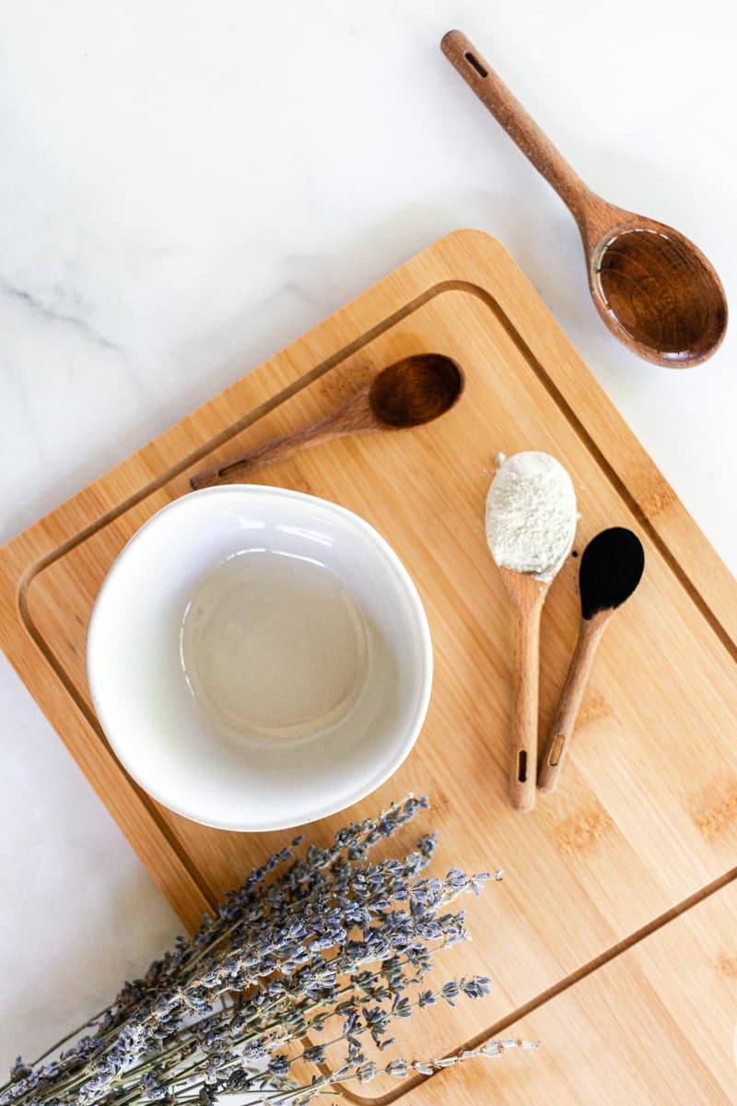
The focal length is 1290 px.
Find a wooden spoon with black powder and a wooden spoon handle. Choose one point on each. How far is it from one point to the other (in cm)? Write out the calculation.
Wooden spoon with black powder: pixel (597, 608), depth ≈ 49.0 cm
Wooden spoon handle: pixel (525, 710), depth ≈ 49.1 cm
Offset across the image ≈ 4.7 cm
Depth offset = 49.1 - 49.0 = 0.1 cm
Total distance = √(offset across the image² + depth offset²) = √(4.7² + 0.1²) = 4.7 cm
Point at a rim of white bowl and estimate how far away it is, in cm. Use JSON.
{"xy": [400, 746], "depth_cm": 43.9}
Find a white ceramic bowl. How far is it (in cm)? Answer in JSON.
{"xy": [260, 657], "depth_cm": 49.0}
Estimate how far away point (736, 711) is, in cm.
50.0
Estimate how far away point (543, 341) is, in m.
0.50
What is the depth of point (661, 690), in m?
0.50
